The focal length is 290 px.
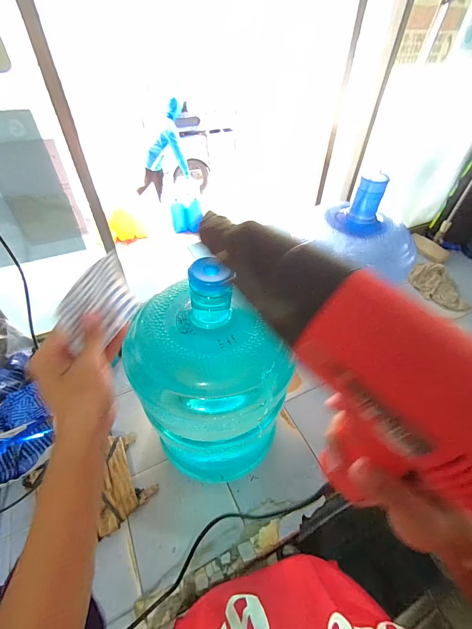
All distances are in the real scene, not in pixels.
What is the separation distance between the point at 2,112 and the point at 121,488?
738 millimetres

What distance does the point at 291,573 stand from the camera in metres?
0.434

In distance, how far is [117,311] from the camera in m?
0.334

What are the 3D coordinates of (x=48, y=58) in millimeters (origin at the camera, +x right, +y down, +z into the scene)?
(-311, -424, 479)

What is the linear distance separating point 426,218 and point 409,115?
49.3cm

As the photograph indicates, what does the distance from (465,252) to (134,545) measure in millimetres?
1632

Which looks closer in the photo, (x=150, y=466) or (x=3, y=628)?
(x=3, y=628)

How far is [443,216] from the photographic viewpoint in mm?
1345

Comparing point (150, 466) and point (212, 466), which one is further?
point (150, 466)

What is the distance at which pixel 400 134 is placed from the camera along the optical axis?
1137 mm

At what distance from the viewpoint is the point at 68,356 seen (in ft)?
0.910

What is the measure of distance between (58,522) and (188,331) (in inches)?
8.89

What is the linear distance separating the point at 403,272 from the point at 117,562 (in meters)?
0.762

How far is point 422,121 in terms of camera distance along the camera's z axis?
1.114 metres

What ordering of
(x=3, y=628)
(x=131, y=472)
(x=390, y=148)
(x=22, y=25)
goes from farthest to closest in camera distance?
(x=390, y=148) > (x=131, y=472) > (x=22, y=25) > (x=3, y=628)

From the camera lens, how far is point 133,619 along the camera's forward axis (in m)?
0.480

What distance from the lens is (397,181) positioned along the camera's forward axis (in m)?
1.282

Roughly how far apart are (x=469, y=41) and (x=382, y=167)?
16.64 inches

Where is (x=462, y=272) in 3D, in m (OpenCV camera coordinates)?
(1.036, -0.190, 1.321)

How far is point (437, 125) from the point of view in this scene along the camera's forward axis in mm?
1129

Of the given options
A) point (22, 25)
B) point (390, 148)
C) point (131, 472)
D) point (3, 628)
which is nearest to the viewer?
point (3, 628)

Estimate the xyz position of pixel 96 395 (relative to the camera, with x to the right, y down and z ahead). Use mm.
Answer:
(-131, 76, 271)

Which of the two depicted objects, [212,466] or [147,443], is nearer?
[212,466]
